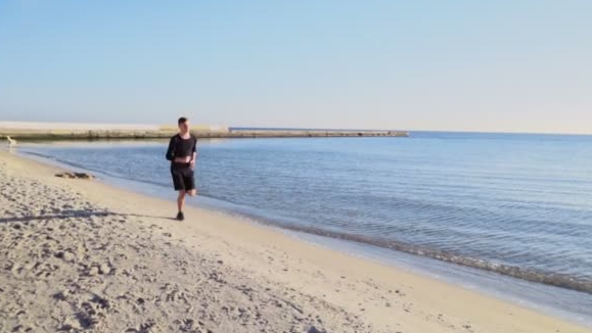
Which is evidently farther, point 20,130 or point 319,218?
point 20,130

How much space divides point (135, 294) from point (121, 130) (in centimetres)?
7685

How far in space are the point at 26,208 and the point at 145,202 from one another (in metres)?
3.80

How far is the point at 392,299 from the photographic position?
575cm

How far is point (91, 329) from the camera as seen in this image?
4.01m

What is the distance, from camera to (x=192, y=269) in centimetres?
575

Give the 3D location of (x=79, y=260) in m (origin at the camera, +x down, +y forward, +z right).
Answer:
(1.18, 5.74, -2.71)

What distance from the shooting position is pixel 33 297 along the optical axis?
4.61m

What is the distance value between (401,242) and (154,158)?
2605 centimetres

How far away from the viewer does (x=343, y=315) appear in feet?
15.2

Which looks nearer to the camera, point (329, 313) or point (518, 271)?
point (329, 313)

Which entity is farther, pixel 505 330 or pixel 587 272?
pixel 587 272

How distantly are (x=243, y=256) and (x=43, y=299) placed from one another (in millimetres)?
2904

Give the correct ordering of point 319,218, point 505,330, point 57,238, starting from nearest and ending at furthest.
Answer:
point 505,330 → point 57,238 → point 319,218

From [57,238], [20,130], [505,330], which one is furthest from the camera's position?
[20,130]

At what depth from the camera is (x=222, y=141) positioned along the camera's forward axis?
241 feet

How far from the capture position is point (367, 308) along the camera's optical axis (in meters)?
5.07

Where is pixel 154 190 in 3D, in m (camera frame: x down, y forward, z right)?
(0.88, 16.73, -5.15)

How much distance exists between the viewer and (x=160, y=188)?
1750 centimetres

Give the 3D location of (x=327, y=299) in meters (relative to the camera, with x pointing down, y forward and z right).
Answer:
(1.50, 5.13, 0.36)

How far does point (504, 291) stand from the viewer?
7148mm

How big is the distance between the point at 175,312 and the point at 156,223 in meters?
4.33

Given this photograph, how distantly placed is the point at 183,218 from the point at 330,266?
3.52 metres
